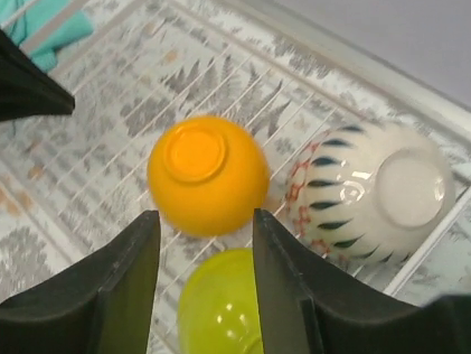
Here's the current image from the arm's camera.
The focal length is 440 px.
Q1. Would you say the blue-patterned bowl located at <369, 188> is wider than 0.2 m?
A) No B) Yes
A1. A

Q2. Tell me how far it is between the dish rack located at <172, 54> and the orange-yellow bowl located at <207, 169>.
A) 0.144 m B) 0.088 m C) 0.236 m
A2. C

